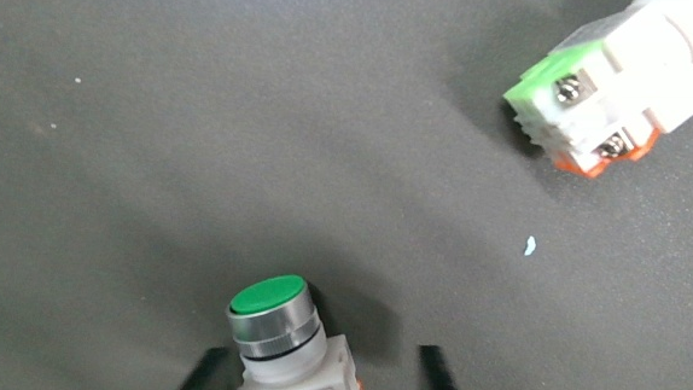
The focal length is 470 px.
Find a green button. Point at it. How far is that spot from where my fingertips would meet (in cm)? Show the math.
Where the fingertips would meet: at (325, 388), depth ≈ 16.4 cm
Green button: at (263, 296), depth ≈ 14.6 cm
Ahead = object depth - fingertip depth = 14.6 - 16.4 = -1.8 cm
Right of the fingertips ≈ -1.8 cm
Down from the fingertips ≈ -3.6 cm
Total distance = √(ahead² + right² + down²) = √((-1.8)² + (-1.8)² + (-3.6)²) = 4.4 cm
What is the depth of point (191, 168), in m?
0.154
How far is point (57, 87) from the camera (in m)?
0.147
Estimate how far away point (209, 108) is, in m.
0.150
